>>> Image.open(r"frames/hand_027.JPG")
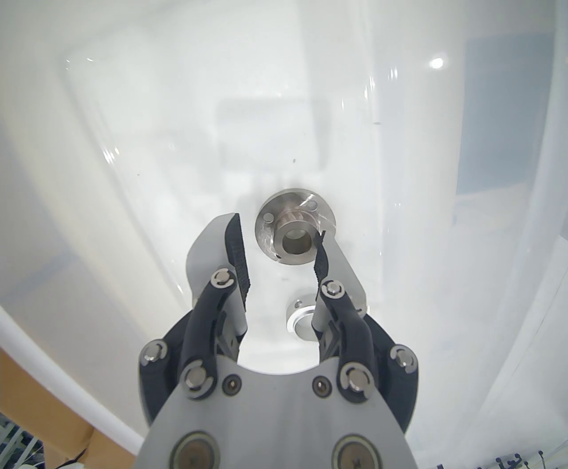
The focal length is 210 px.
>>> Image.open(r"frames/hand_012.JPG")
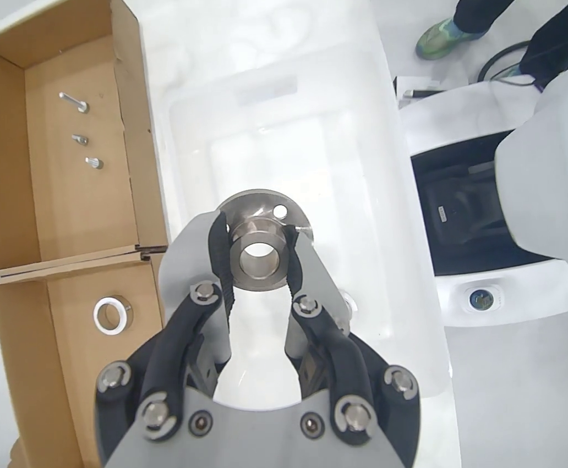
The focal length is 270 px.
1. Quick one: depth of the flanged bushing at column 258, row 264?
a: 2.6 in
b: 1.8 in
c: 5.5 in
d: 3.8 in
c
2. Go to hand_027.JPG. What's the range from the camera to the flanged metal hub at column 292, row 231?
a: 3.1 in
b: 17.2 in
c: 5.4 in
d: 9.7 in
c
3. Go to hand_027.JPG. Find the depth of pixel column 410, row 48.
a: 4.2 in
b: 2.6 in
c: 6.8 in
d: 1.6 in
a
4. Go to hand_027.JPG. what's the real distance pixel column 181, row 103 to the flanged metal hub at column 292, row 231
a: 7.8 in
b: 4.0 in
b
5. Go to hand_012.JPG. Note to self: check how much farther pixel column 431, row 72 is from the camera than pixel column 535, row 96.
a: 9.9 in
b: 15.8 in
b
